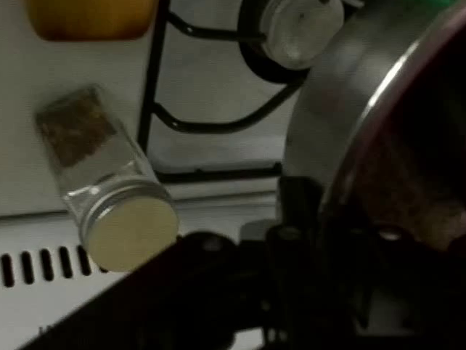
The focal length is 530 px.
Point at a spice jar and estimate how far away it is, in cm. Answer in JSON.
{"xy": [116, 200], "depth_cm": 22.4}
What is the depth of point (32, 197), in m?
0.327
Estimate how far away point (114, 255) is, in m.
0.234
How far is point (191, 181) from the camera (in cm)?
37.7
